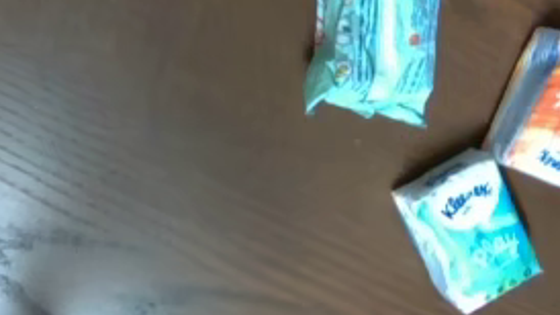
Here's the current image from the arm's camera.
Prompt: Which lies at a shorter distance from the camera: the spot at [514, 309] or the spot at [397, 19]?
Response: The spot at [397, 19]

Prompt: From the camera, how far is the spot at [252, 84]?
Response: 34.9cm

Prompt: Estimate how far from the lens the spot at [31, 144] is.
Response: 32.9cm

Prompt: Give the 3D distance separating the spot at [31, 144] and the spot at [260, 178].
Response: 12.3cm

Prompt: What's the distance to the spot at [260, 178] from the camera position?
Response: 36.2cm

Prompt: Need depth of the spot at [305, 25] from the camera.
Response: 34.8cm

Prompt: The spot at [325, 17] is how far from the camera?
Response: 33.3cm

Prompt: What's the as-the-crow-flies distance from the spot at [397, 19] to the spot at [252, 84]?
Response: 7.9cm

